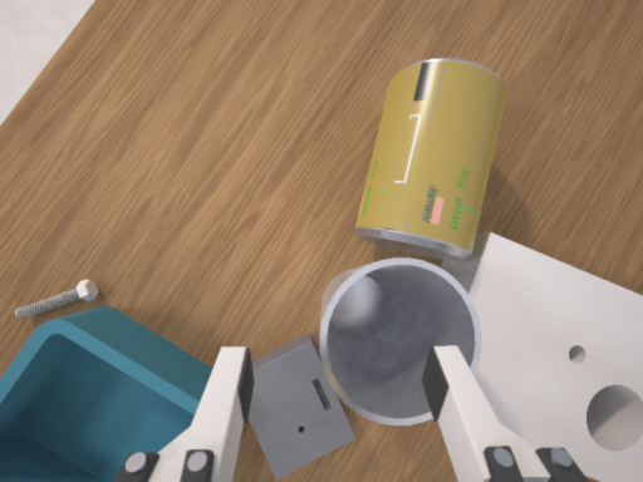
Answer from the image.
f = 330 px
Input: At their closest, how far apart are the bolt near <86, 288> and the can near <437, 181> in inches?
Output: around 7.1 in
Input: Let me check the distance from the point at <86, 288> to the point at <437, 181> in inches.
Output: around 9.1 in
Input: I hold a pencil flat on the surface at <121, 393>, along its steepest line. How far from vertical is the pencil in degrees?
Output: around 90 degrees
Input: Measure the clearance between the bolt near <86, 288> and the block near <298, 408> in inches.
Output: around 4.2 in
